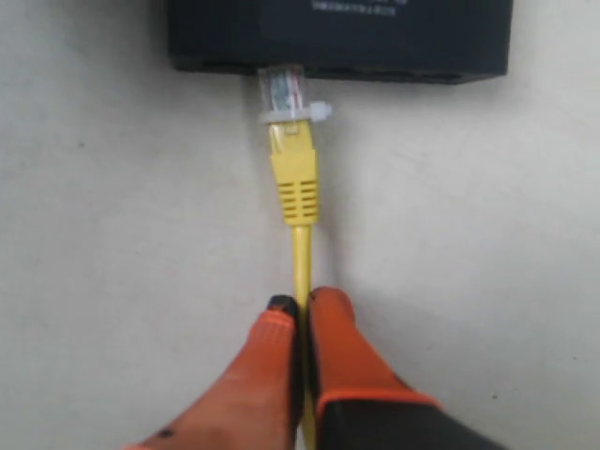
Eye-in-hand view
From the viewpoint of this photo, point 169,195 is 12.7 centimetres away.
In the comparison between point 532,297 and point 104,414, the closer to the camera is point 104,414.
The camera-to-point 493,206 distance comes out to 14.8 centimetres.
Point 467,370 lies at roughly 15.5 centimetres from the camera.
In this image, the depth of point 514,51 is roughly 14.3 centimetres.
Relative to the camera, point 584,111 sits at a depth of 15.1 centimetres.
